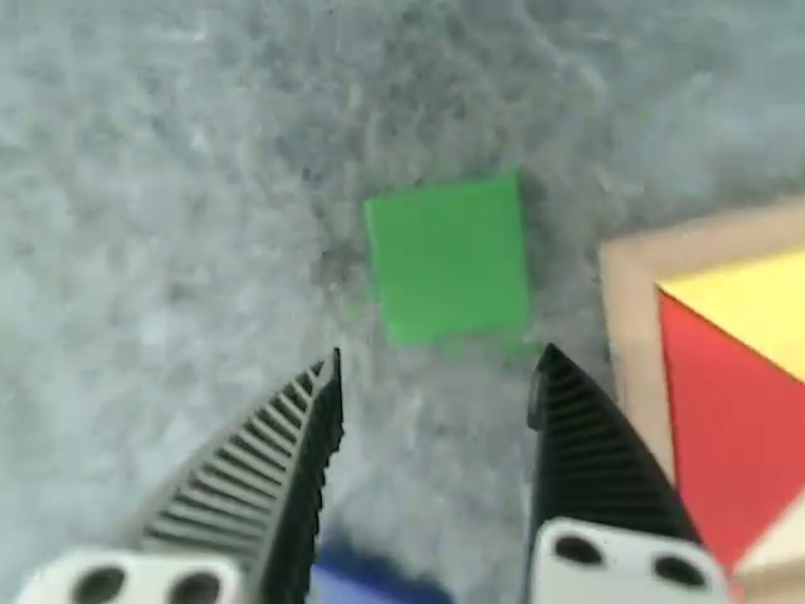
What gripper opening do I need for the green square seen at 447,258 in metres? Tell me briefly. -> Around 0.035 metres across.
